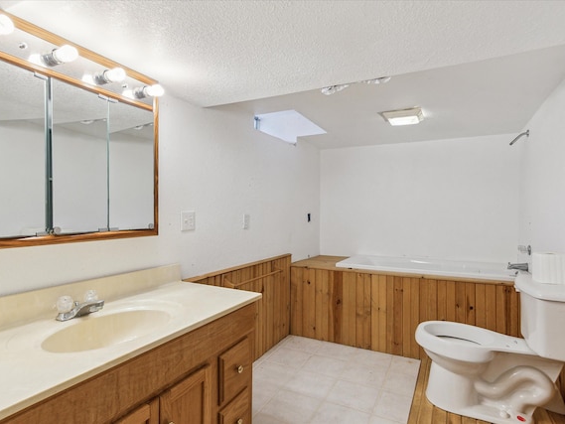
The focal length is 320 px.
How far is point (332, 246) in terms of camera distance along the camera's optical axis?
3919 millimetres

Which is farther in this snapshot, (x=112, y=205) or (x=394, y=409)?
(x=394, y=409)

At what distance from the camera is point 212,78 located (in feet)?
5.33

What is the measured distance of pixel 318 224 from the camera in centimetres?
393

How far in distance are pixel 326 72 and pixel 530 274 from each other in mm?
1803

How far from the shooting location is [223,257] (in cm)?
223

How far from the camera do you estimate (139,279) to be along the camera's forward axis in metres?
1.57

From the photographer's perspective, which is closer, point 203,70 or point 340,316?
point 203,70

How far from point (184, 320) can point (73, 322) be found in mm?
406

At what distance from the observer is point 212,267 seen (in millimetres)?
2128

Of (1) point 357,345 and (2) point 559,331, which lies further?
(1) point 357,345

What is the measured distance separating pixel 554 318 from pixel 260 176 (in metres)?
2.06

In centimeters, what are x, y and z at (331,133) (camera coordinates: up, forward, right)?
(78, 315, 48)

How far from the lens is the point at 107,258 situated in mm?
1464

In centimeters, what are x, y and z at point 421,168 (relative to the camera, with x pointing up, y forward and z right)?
(48, 352, 154)

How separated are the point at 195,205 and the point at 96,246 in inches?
26.2

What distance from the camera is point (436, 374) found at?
2.05 m

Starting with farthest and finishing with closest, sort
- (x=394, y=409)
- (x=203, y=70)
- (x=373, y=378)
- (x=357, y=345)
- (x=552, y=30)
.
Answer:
(x=357, y=345)
(x=373, y=378)
(x=394, y=409)
(x=203, y=70)
(x=552, y=30)

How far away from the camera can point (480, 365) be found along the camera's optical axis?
1.87 meters

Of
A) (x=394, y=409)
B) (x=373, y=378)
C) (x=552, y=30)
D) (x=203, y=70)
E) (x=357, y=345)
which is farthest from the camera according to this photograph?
(x=357, y=345)

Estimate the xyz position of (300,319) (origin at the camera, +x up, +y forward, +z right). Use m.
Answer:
(-1.07, 3.15, 0.18)

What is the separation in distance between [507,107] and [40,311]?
310cm

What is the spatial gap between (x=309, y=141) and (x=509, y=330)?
8.03 feet
